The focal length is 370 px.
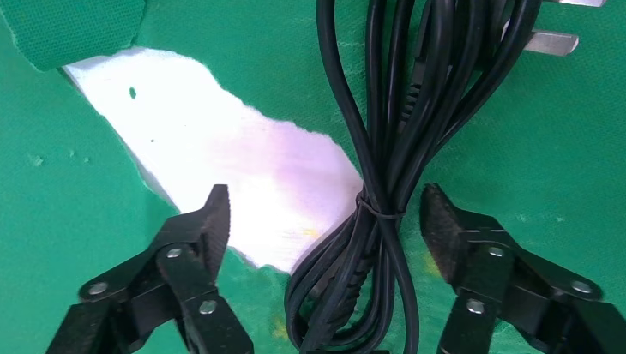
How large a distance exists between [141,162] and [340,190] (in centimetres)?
10.5

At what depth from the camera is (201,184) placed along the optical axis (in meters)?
0.19

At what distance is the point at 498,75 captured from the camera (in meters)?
0.13

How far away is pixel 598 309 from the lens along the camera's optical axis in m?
0.10

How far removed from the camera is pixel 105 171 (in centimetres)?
19.9

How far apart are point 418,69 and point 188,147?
0.374ft

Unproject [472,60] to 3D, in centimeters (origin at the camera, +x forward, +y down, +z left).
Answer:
(12.5, -3.9, -5.3)

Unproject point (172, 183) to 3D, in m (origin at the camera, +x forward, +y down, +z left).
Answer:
(0.194, 0.004, 0.074)

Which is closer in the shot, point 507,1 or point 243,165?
point 507,1

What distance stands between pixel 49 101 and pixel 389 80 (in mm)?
171

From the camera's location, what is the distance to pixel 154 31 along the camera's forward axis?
165 millimetres

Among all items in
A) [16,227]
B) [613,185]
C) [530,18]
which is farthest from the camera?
[16,227]

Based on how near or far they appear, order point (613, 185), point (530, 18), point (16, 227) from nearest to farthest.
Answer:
1. point (530, 18)
2. point (613, 185)
3. point (16, 227)

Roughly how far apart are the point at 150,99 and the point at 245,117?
0.158ft

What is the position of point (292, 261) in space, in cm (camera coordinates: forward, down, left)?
(20.0, 4.5, 1.1)

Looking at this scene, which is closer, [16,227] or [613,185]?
[613,185]

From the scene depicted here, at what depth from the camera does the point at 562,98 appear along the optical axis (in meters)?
0.15

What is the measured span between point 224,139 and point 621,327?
157 mm

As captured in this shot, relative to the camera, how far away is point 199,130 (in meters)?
0.18

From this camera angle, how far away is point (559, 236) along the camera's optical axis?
0.558 feet

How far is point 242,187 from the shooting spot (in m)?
0.19

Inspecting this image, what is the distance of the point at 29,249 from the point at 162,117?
0.14 m

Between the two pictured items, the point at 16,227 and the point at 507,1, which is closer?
the point at 507,1
